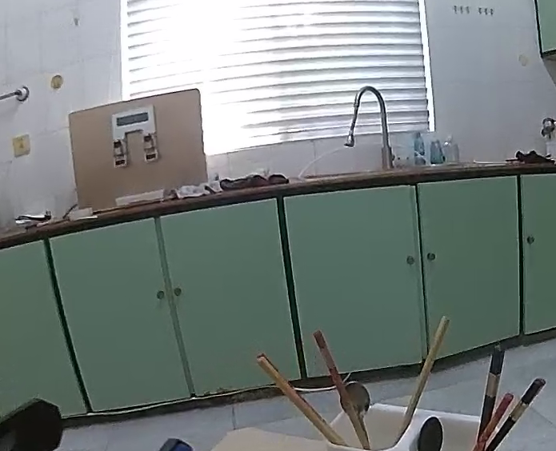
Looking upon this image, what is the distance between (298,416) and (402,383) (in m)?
0.430

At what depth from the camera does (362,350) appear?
1.797 metres

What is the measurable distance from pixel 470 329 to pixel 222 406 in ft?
3.389

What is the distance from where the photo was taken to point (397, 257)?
1.758m

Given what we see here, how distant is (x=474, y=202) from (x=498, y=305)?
0.440 metres

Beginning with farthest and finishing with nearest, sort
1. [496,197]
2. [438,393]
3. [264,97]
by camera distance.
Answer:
1. [264,97]
2. [496,197]
3. [438,393]

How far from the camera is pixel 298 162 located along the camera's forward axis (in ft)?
7.428

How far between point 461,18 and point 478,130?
23.91 inches

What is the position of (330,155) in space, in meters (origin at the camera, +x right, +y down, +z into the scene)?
(0.234, -0.326, 2.271)

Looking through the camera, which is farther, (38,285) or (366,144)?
(366,144)

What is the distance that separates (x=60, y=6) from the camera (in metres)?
2.067

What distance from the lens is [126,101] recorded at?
1.857 m

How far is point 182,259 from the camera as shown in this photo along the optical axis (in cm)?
171.6

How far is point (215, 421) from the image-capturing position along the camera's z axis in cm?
168.6

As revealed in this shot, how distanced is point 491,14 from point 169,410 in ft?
7.970

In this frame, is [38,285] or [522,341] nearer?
[38,285]

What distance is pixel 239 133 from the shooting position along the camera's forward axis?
223.3 centimetres

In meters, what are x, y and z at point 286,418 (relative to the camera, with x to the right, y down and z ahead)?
(0.011, 0.667, 1.627)

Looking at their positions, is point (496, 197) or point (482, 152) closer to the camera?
point (496, 197)

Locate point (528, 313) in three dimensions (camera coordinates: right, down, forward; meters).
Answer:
(1.057, 0.362, 1.870)

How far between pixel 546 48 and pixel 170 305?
2.227 m

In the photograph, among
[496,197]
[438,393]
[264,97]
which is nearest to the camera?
[438,393]

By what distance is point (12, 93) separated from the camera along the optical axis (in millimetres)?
2066
